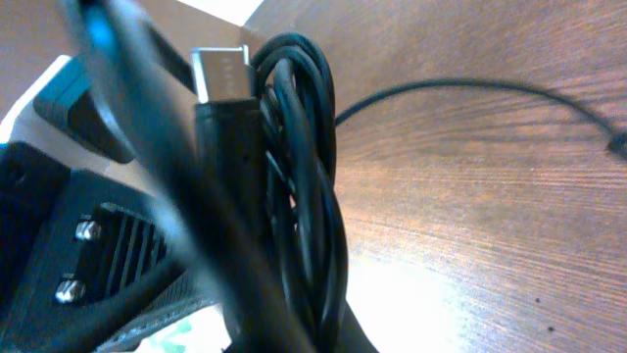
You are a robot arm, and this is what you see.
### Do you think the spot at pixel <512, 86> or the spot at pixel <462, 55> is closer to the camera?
spot at pixel <512, 86>

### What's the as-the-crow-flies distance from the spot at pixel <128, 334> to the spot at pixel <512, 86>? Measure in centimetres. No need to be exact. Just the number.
25

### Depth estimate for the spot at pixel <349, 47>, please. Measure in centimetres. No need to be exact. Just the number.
40

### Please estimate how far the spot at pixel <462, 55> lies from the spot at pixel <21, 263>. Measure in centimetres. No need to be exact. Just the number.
29

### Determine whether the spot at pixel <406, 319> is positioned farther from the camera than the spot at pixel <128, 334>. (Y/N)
Y

